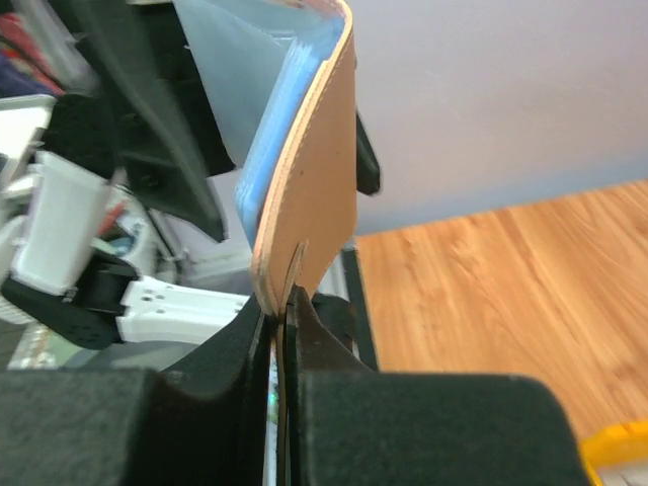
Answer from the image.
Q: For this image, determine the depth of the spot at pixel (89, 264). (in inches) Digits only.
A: 18.0
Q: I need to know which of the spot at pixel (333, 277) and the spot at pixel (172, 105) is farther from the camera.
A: spot at pixel (333, 277)
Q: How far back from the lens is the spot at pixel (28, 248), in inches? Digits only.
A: 15.1
